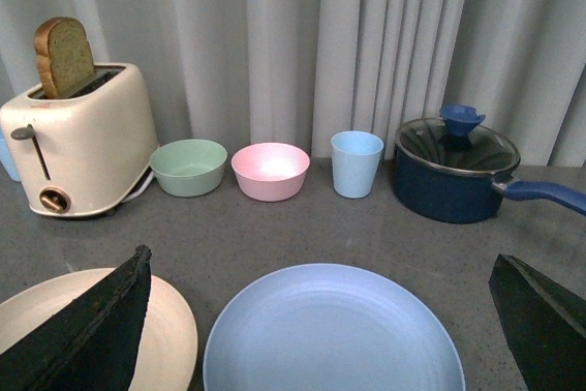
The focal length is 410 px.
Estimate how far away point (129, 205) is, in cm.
59.7
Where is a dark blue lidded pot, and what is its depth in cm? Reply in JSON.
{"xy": [455, 173], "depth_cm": 52.3}
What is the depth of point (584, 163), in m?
0.713
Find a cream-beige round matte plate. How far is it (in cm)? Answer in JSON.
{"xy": [172, 340], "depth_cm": 38.7}
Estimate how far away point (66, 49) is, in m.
0.552
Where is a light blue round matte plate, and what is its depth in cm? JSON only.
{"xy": [334, 343], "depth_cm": 39.8}
